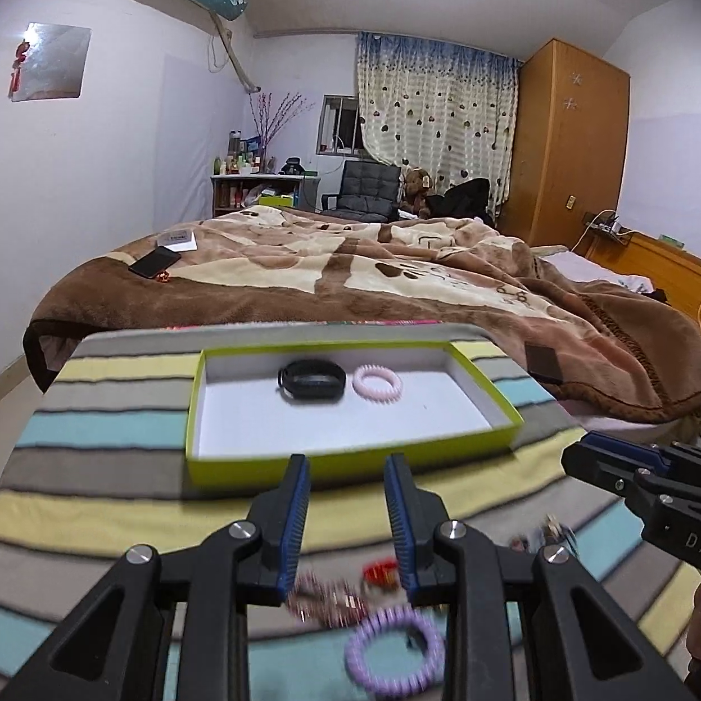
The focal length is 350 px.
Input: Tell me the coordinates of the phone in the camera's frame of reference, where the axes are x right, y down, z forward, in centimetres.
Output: (-48.8, -28.8, 76.0)
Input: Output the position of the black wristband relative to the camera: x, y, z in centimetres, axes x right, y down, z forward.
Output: (-3.1, 0.6, 32.1)
